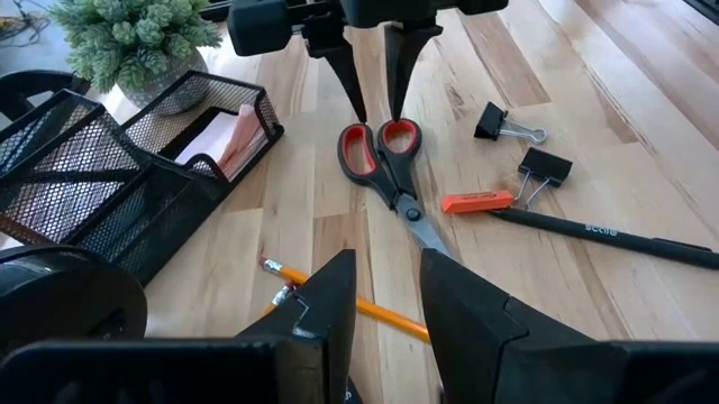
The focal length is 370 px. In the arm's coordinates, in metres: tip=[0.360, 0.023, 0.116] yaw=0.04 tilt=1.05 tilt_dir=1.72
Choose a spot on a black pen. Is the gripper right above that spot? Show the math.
Black pen: pixel (608, 233)
Going straight down, the gripper lands at: (421, 382)
Error right in the image: about 0.132 m
Error up in the image: about 0.083 m
Image right, in the arm's axes = (cos(yaw), sin(yaw)) = (cos(0.04), sin(0.04)) = (0.999, 0.040)
Image up, in the arm's axes = (-sin(yaw), cos(yaw)) = (-0.040, 0.999)
Move = error right * image right + error up * image up = 0.132 * (0.999, 0.040) + 0.083 * (-0.040, 0.999) = (0.129, 0.088) m
Target = tip + move = (0.360, 0.023) + (0.129, 0.088) = (0.489, 0.111) m
Length of the move = sqrt(0.129^2 + 0.088^2) = 0.156 m
Lined up (within 0.02 m)? 0.156 >= 0.02, so no
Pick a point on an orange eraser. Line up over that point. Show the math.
Orange eraser: pixel (478, 202)
Going straight down, the gripper lands at: (421, 382)
Error right in the image: about 0.052 m
Error up in the image: about 0.111 m
Image right, in the arm's axes = (cos(yaw), sin(yaw)) = (cos(0.04), sin(0.04)) = (0.999, 0.040)
Image up, in the arm's axes = (-sin(yaw), cos(yaw)) = (-0.040, 0.999)
Move = error right * image right + error up * image up = 0.052 * (0.999, 0.040) + 0.111 * (-0.040, 0.999) = (0.048, 0.113) m
Target = tip + move = (0.360, 0.023) + (0.048, 0.113) = (0.408, 0.136) m
Length of the move = sqrt(0.048^2 + 0.113^2) = 0.123 m
Lined up already (within 0.02 m)? 0.123 >= 0.02, so no
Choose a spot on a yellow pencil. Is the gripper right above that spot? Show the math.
Yellow pencil: pixel (389, 317)
Going straight down, the gripper lands at: (421, 382)
Error right in the image: about -0.016 m
Error up in the image: about 0.037 m
Image right, in the arm's axes = (cos(yaw), sin(yaw)) = (cos(0.04), sin(0.04)) = (0.999, 0.040)
Image up, in the arm's axes = (-sin(yaw), cos(yaw)) = (-0.040, 0.999)
Move = error right * image right + error up * image up = -0.016 * (0.999, 0.040) + 0.037 * (-0.040, 0.999) = (-0.017, 0.036) m
Target = tip + move = (0.360, 0.023) + (-0.017, 0.036) = (0.343, 0.059) m
Length of the move = sqrt((-0.017)^2 + 0.036^2) = 0.040 m
Lined up (within 0.02 m)? 0.040 >= 0.02, so no
